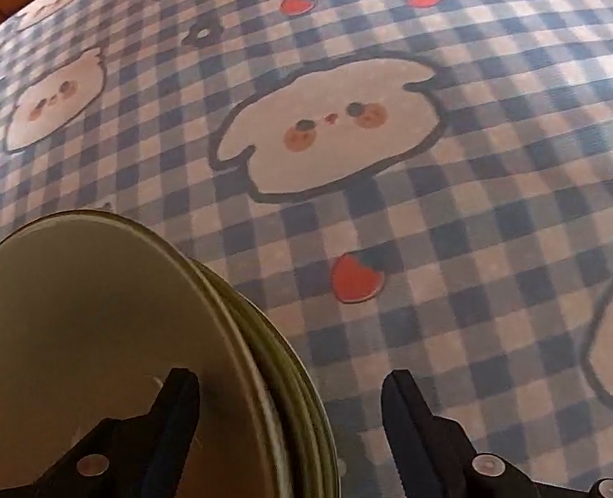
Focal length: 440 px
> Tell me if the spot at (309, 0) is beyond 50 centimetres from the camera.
No
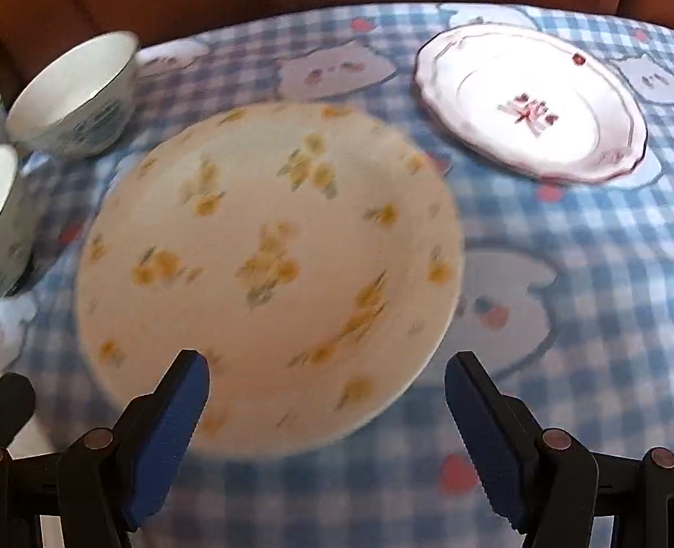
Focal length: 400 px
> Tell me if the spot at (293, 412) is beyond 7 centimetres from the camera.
Yes
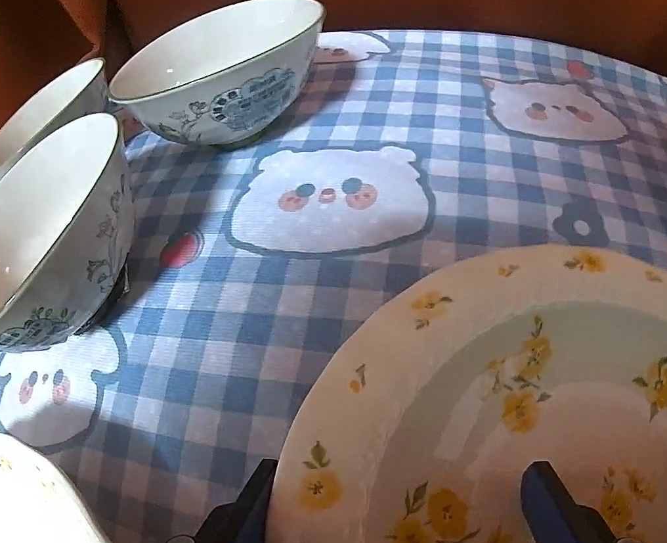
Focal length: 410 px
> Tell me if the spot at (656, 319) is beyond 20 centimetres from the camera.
No
